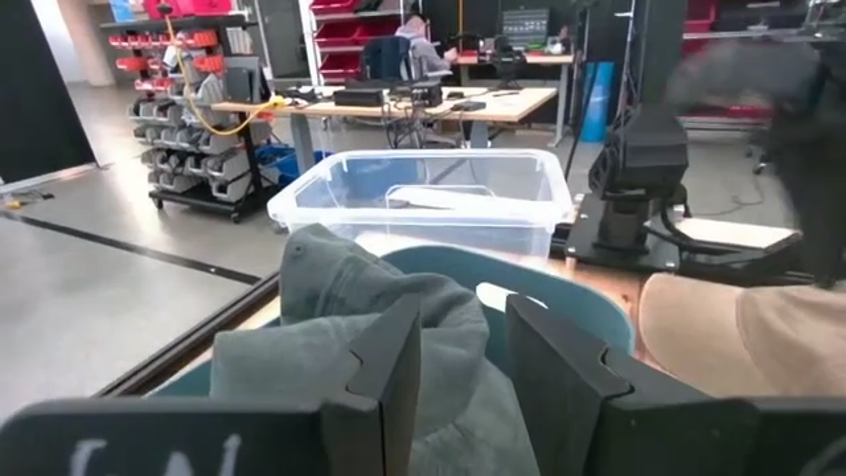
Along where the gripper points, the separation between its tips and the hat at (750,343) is 19cm.
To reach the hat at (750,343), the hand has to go right.
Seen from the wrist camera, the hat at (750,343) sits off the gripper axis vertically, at 13cm down.
